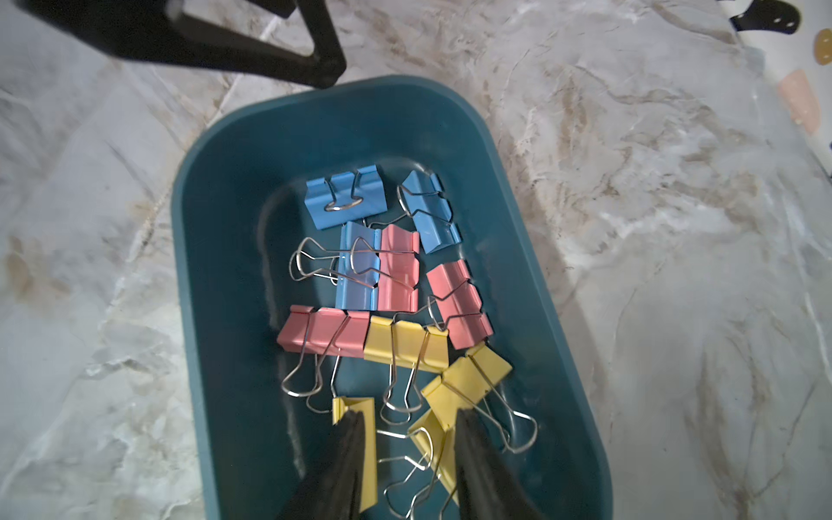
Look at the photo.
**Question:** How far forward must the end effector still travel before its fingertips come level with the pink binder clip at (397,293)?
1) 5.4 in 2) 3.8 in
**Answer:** 2) 3.8 in

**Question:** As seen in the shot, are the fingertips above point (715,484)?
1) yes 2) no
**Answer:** 1) yes

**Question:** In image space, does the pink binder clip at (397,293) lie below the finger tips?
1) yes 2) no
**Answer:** 2) no

